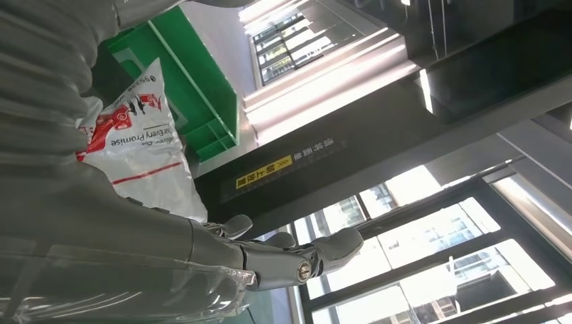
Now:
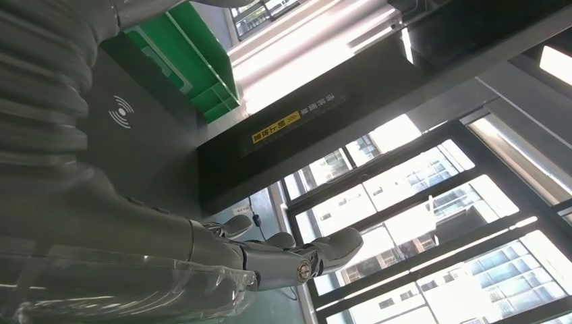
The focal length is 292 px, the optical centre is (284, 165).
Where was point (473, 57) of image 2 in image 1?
[504, 104]
